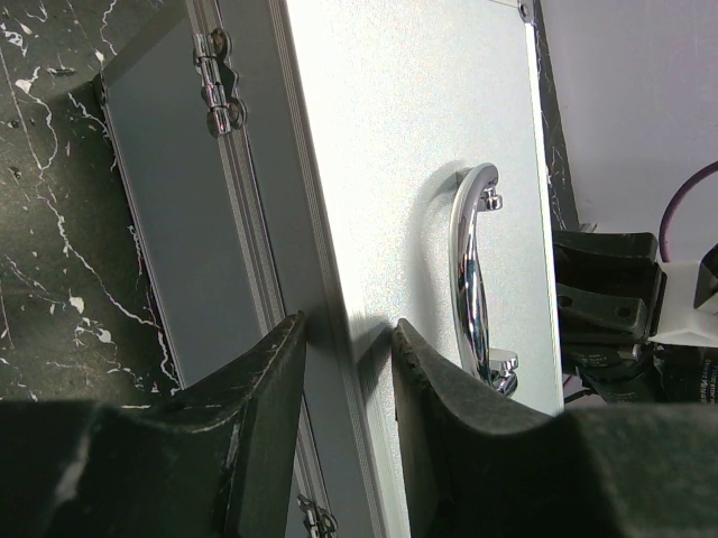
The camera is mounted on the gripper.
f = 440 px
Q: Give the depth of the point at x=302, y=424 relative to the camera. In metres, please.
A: 0.156
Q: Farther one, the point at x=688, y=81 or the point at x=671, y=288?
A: point at x=688, y=81
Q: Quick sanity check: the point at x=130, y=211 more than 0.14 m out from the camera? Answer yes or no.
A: Yes.
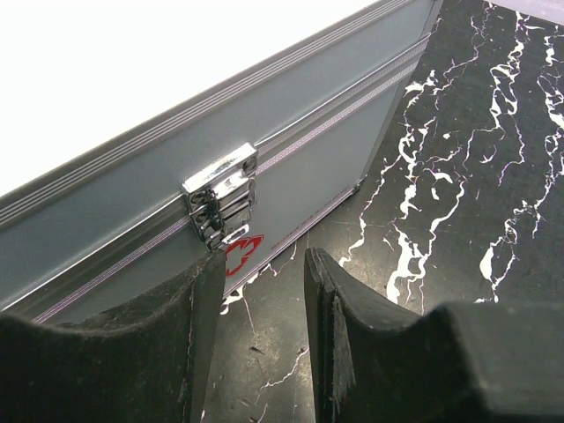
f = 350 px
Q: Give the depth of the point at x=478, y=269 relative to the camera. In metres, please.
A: 0.243
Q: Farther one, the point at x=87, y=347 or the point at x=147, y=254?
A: point at x=147, y=254
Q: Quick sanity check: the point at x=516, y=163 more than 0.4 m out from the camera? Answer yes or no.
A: No.
